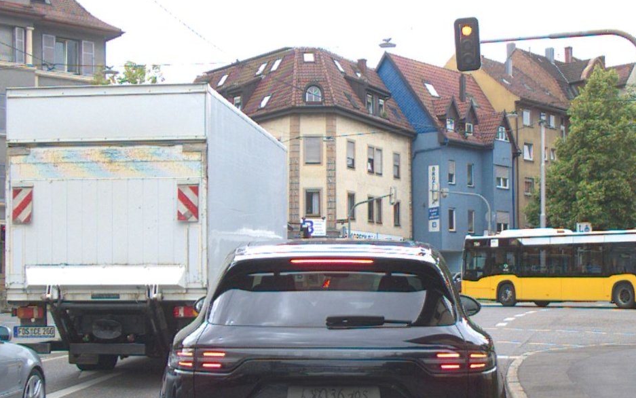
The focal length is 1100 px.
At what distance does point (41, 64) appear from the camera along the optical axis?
5662 centimetres

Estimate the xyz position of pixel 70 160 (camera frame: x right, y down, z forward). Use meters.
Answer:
(-3.02, -0.44, 13.40)

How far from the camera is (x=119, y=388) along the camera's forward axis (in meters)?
13.3

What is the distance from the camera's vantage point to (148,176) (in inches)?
521

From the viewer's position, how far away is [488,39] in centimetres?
2284

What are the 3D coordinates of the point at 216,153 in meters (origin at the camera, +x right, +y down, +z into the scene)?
(-1.25, -0.54, 13.60)

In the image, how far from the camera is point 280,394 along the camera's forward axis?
212 inches

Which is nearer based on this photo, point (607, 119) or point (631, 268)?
point (631, 268)

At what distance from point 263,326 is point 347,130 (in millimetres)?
65899

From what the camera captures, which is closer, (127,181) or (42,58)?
(127,181)

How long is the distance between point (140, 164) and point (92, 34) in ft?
153

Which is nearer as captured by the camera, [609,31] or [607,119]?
[609,31]

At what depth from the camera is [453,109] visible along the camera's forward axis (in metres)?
79.8

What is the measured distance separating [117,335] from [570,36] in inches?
471

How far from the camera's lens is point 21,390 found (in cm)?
884

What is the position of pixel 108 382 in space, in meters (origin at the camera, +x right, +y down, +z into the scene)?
(-2.69, 2.24, 13.98)

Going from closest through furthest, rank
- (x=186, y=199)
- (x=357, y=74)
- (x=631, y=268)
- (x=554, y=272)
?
(x=186, y=199), (x=631, y=268), (x=554, y=272), (x=357, y=74)

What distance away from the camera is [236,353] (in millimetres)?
5699

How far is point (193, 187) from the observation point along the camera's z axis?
517 inches

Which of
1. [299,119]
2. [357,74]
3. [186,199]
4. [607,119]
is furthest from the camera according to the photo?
[357,74]

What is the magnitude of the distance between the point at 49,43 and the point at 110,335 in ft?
151

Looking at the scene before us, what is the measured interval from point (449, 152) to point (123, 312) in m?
65.7

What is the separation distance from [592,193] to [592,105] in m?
5.47
